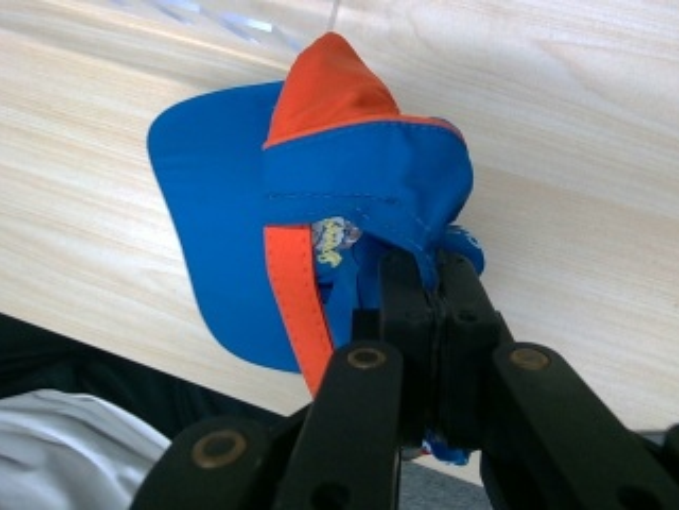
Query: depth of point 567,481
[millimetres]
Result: around 48 millimetres
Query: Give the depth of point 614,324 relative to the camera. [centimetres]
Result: around 24.3 centimetres
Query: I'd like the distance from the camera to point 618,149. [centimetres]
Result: around 23.1 centimetres
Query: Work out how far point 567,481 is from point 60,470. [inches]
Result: around 17.9 inches
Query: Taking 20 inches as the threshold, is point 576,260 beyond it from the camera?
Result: no
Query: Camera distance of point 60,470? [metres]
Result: around 0.394 metres
